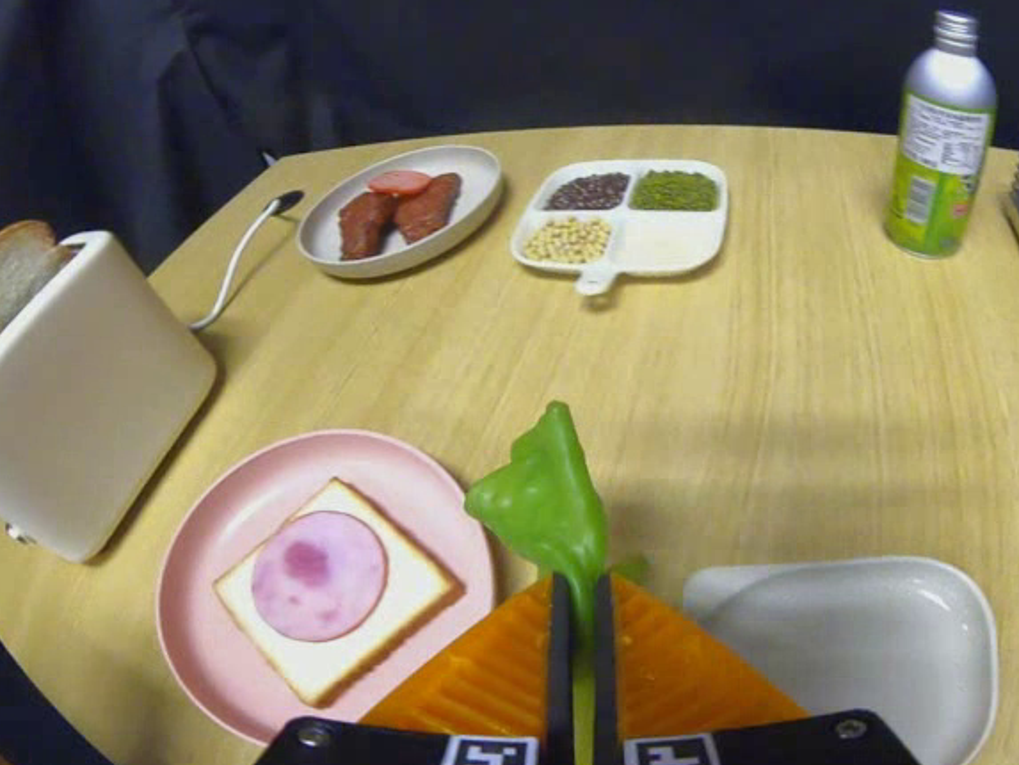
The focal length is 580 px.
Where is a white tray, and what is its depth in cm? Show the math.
Position in the image: (660, 239)
Edge pixels: (514, 231), (725, 223)
Size in pixels = sqrt((725 - 514)^2 + (231 - 223)^2) = 211 px
True size ≈ 16.1 cm
Depth = focal length * true size / size in pixels = 580 * 16.1 / 211 = 44.3 cm
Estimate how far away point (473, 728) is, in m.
0.074
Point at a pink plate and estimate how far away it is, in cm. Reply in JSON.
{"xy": [383, 467], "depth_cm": 29.0}
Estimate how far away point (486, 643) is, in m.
0.105
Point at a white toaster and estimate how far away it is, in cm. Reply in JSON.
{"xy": [91, 372], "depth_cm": 27.0}
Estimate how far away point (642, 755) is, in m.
0.062
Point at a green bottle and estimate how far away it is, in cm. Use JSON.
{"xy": [945, 88], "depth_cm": 26.1}
